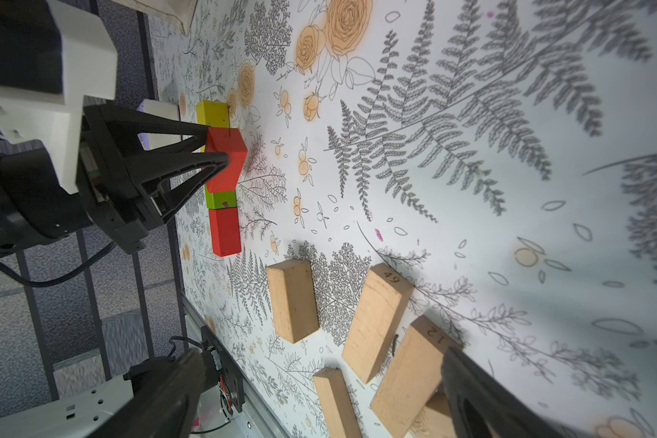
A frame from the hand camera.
Question: After going 90 mm forward, am I still short of the tan block near (x=387, y=290)? Return JSON.
Answer: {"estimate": false}

Question: how much further does the gripper need to advance to be level with the yellow block near (x=212, y=111)
In millimeters, please. Return JSON.
Answer: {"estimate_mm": 253}

Question: Should the jaws be shifted right to match up with the green block near (x=219, y=201)? Return JSON.
Answer: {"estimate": false}

Question: Is the tan block near (x=387, y=290) leftward or rightward of the gripper? Return JSON.
Answer: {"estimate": "right"}

Question: Given the wrist camera frame, should the end effector be moved up or down to point directly at the yellow block near (x=212, y=111)? Return JSON.
Answer: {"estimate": "up"}

Question: am i left of the yellow block near (x=212, y=111)
Return JSON.
Answer: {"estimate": false}

